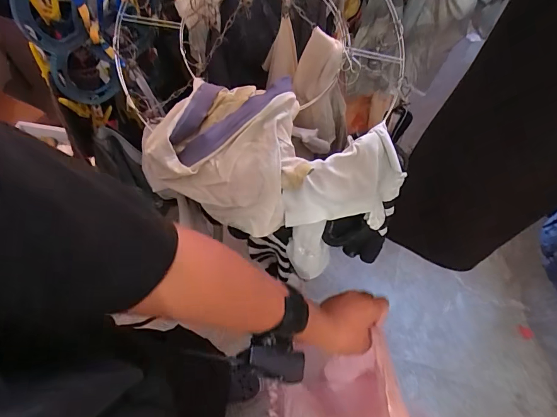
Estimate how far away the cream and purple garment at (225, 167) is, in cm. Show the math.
Endpoints: (142, 162), (309, 162)
True size: about 19.5 cm
Size in the image = 309 - 142 = 167 px
Focal length: about 380 px
Depth = focal length * true size / size in the image = 380 * 19.5 / 167 = 44.4 cm
